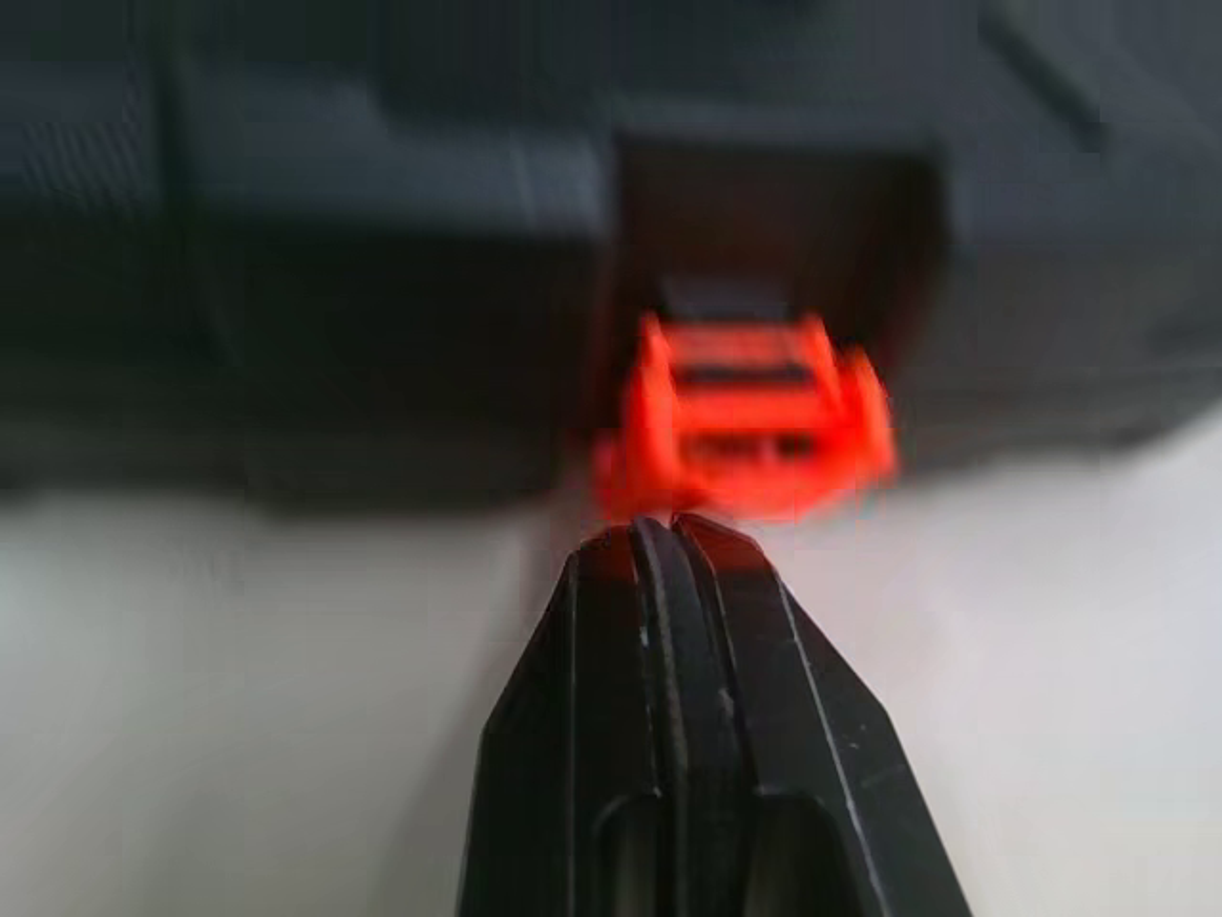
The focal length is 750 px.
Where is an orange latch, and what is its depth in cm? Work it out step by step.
Position in the image: (747, 423)
Endpoints: (621, 417), (890, 417)
Apparent span = 890 - 621 = 269 px
Physical span ~ 3.0 cm
Depth = focal length * physical span / apparent span = 750 * 3.0 / 269 = 8.4 cm
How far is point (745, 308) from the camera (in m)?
0.09
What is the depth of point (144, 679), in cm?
9.0
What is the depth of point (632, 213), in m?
0.08
